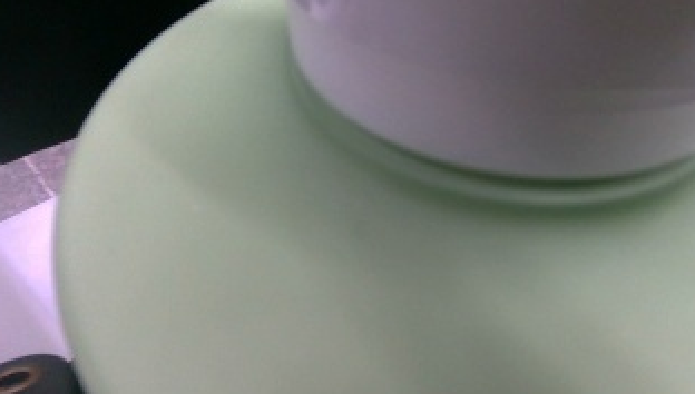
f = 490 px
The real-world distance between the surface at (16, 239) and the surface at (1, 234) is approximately 1.5 centimeters.
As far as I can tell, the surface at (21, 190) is 136.2 centimeters from the camera.
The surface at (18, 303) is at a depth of 36.1 centimeters.
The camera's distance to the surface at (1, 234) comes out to 40.6 centimeters.
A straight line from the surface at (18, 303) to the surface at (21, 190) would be 118.4 centimeters long.
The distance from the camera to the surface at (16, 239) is 40.2 centimeters.
